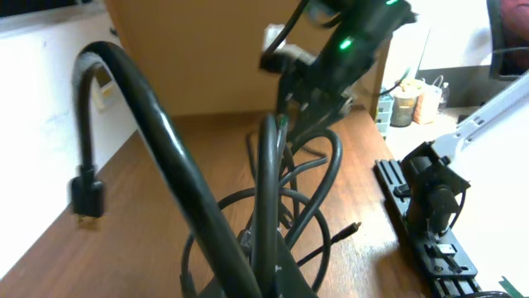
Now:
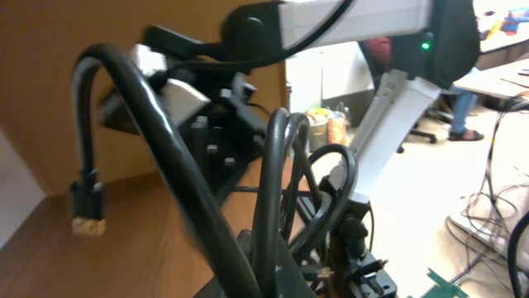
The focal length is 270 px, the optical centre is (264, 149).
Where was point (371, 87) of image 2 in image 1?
[487, 63]
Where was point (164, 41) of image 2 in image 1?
moved
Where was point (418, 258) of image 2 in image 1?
[491, 263]
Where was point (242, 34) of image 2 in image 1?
moved
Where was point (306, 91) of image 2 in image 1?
[402, 57]
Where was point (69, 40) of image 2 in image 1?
out of view
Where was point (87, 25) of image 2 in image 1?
out of view
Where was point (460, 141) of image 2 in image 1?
out of view
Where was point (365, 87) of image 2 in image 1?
[478, 62]
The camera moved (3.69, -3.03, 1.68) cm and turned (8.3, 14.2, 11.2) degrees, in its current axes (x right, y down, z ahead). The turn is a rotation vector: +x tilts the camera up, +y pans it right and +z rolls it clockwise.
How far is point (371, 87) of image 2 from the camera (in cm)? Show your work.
Same point in image 1: (487, 63)
Lens distortion: small
Corrected for the turn = (487, 63) rotated by (-8.3, -14.2, -11.2) degrees = (373, 85)
Disparity in x = 373 - 371 = 2 px, too small to triangulate
Depth ~ 274.6 cm
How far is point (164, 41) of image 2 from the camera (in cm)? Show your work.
Same point in image 1: it moved, so can't triangulate
Depth ~ 27.7 cm
